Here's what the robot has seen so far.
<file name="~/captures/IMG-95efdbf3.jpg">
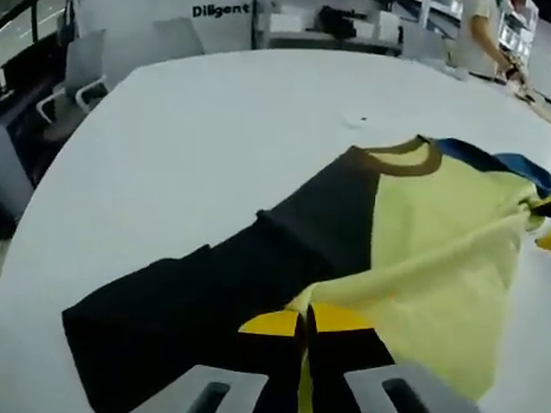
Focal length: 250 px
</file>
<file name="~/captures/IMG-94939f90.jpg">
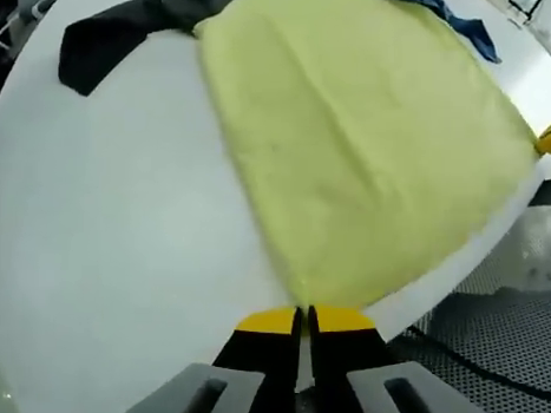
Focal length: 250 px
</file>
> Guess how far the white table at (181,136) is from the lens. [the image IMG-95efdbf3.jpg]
I'd say 29.7 cm.
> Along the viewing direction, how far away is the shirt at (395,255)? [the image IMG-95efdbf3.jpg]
It's 16.4 cm away.
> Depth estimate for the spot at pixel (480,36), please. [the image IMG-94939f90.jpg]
Roughly 25.4 cm.
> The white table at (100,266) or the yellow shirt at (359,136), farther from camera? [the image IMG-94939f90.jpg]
Farther: the yellow shirt
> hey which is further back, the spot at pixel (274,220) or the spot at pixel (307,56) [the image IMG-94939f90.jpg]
I'd go with the spot at pixel (307,56).
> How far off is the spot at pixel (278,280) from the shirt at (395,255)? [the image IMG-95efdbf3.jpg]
Around 8.5 cm.
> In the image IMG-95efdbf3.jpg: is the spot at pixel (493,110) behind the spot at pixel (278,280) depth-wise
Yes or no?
yes
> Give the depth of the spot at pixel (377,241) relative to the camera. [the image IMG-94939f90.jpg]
Around 13.8 cm.
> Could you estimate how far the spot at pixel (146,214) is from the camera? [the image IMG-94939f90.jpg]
It's roughly 13.5 cm from the lens.
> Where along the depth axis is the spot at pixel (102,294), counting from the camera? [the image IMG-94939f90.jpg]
The spot at pixel (102,294) sits about 11.7 cm away.
